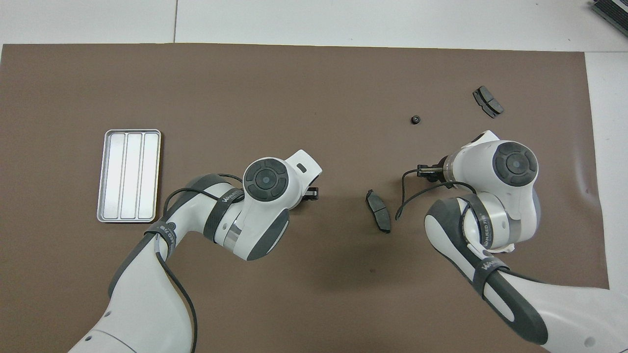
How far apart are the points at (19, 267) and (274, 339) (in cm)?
65.9
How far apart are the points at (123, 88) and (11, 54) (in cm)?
34.1
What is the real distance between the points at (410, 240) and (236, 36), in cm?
72.5
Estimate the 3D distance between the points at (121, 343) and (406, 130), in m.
0.77
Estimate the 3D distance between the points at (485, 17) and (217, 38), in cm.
75.9
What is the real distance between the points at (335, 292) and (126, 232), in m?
0.55
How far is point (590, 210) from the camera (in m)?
0.86
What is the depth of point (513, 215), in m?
0.54
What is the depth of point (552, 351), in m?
0.41
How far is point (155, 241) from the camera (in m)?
0.48
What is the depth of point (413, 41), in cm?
94.0
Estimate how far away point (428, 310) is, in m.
0.84
